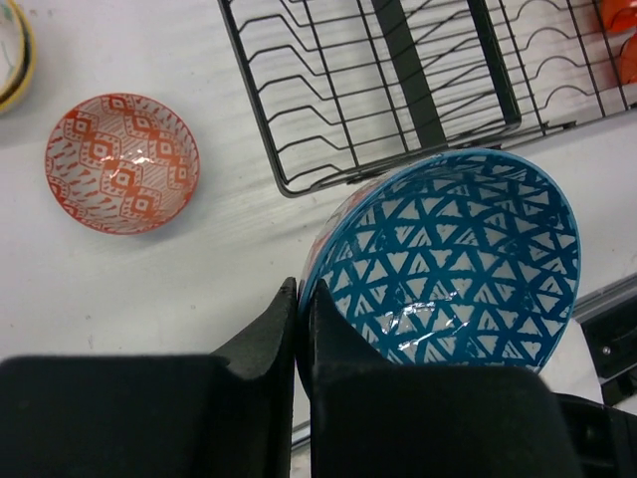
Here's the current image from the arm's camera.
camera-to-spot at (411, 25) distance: 0.44 meters
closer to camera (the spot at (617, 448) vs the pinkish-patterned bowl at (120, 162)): The spot at (617, 448)
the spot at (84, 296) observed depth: 0.35 meters
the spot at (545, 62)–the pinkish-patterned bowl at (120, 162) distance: 0.50 meters
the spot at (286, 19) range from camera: 0.41 meters
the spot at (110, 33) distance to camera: 0.37 meters
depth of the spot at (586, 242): 0.48 meters
